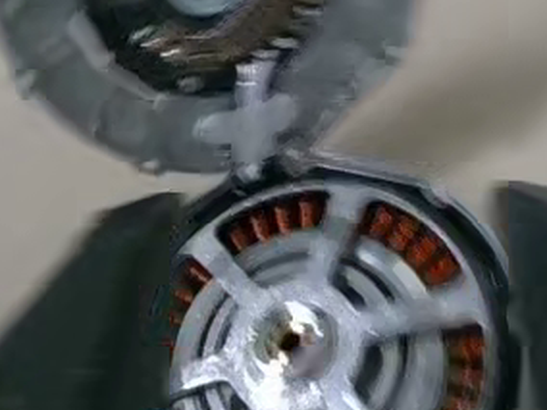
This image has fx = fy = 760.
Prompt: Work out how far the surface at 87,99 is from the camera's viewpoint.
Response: about 13.8 centimetres

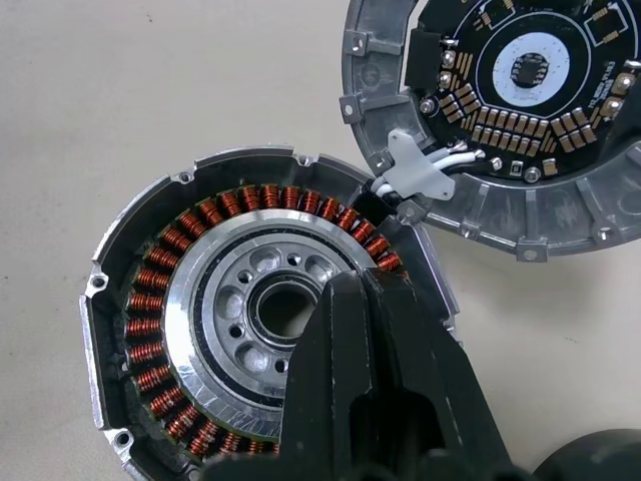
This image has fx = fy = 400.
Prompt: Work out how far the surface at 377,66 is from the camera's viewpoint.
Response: about 10.3 centimetres

